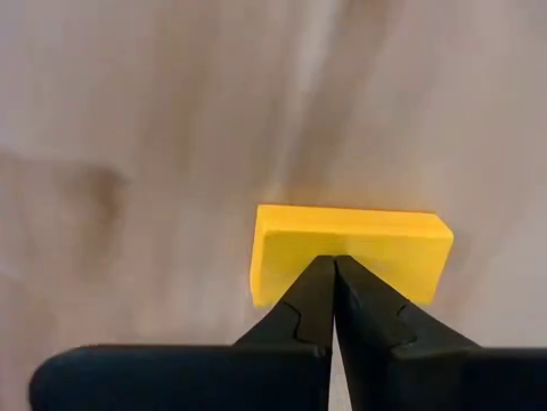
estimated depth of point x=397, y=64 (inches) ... 4
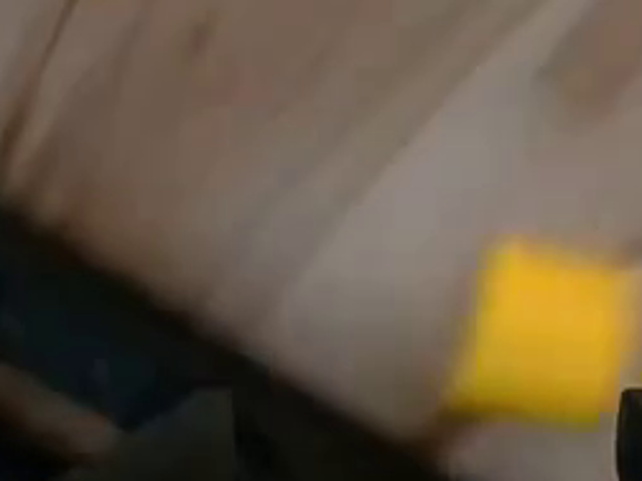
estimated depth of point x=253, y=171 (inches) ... 7
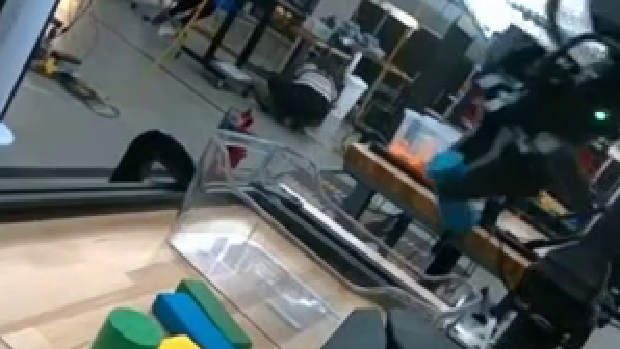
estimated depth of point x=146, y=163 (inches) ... 28
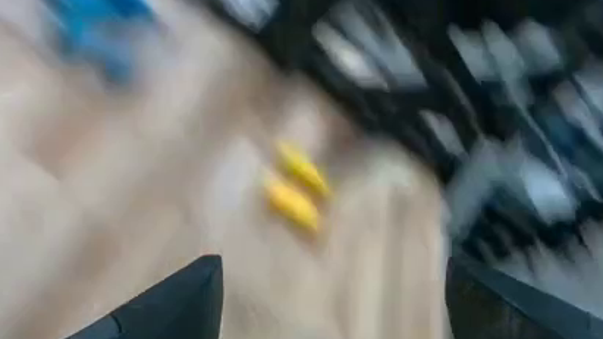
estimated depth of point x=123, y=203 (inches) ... 16
